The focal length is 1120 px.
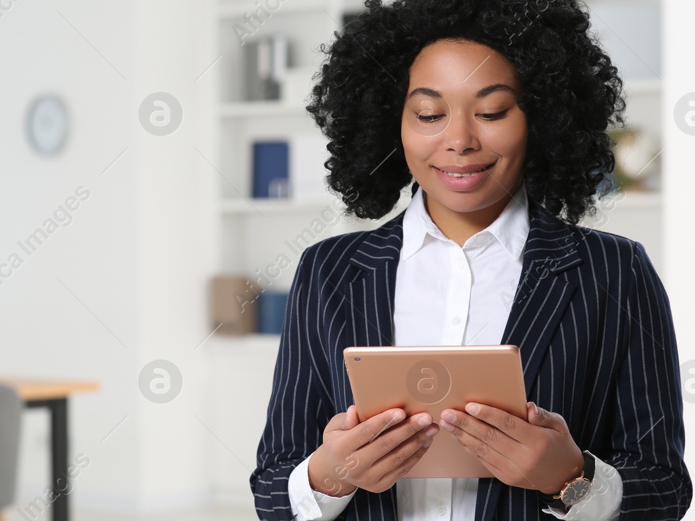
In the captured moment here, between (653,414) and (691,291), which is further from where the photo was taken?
(691,291)

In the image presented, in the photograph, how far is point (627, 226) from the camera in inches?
195

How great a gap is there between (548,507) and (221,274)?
15.8 ft

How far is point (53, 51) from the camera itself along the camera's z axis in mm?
5825

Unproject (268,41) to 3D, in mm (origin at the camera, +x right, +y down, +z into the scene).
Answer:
(-406, -1125, 5753)

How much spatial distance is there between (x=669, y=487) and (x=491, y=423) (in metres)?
0.26

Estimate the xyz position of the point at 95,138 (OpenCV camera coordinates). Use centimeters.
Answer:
(-129, -63, 572)

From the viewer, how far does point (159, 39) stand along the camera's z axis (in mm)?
5692

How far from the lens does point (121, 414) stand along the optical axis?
571 centimetres

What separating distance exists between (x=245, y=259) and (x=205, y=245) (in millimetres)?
261

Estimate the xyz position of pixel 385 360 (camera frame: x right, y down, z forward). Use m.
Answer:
(0.04, 0.10, 1.13)

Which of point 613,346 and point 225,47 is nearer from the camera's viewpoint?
point 613,346

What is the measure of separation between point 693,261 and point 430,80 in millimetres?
3179

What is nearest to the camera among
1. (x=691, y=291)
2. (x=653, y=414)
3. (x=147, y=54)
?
(x=653, y=414)

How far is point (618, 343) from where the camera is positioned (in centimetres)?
128

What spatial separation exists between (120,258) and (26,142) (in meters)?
0.88

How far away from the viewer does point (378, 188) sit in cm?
155

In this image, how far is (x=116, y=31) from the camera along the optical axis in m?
5.63

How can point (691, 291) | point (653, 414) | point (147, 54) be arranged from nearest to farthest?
point (653, 414) < point (691, 291) < point (147, 54)

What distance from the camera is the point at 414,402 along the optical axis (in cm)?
117

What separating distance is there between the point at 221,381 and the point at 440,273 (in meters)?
4.60

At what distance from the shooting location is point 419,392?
1.16m

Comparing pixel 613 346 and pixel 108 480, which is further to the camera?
pixel 108 480
